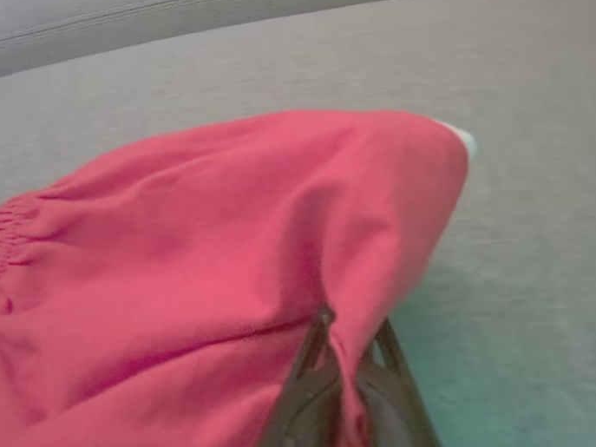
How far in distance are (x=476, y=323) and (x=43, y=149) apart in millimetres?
220

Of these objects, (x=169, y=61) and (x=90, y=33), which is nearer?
(x=169, y=61)

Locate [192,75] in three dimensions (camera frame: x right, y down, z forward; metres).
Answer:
(-0.058, -0.081, 0.259)

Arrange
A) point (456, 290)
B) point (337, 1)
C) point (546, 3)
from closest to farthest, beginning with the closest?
point (456, 290) → point (546, 3) → point (337, 1)

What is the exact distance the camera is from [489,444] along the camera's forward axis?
113mm

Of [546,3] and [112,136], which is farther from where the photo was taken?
[546,3]

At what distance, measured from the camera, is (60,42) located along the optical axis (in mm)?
445

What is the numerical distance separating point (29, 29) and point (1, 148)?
26.9cm

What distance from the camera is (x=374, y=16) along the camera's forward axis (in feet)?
0.920

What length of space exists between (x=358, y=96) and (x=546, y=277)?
12.7cm

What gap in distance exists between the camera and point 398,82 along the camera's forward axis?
0.225m

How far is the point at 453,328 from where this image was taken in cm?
13.6

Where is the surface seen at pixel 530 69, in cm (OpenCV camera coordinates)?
(12.0, -7.9, 21.9)

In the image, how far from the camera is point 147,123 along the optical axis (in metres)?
0.231

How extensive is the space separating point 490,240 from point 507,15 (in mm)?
178

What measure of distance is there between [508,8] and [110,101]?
24.1 cm

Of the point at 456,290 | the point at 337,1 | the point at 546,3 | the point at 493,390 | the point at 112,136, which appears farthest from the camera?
the point at 337,1

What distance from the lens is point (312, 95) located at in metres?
0.226

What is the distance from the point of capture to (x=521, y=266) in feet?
0.479

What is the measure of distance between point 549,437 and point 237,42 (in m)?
0.265

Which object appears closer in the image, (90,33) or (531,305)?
(531,305)

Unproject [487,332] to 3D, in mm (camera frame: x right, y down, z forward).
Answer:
(63, 36, 133)

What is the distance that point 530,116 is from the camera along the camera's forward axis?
0.638 ft
